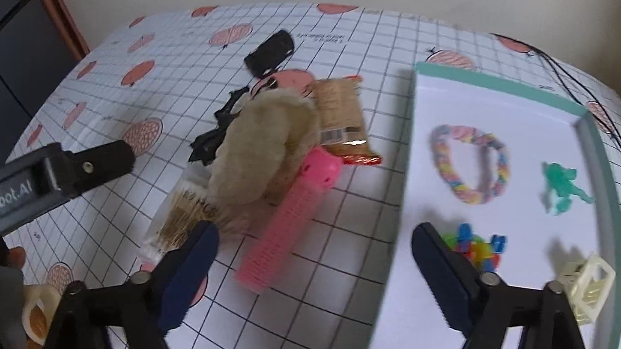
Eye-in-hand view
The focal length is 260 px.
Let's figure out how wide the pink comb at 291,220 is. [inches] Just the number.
0.9

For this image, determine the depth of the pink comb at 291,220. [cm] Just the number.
16.5

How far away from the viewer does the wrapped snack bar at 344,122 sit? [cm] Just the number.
20.6

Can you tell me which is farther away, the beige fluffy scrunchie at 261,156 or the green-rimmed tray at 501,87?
green-rimmed tray

